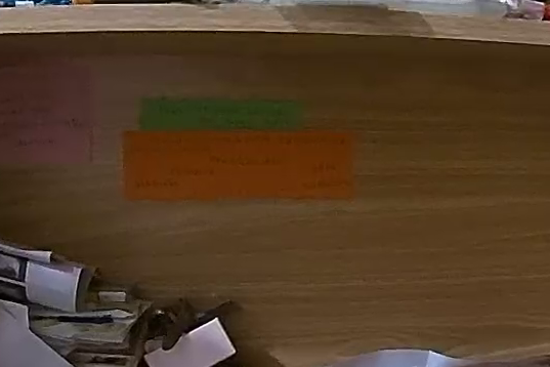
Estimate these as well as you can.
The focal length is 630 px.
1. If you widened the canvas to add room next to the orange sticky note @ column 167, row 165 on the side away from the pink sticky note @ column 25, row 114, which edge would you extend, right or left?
right
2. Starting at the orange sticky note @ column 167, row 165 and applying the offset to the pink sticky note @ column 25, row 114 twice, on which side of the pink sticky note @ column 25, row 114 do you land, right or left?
left
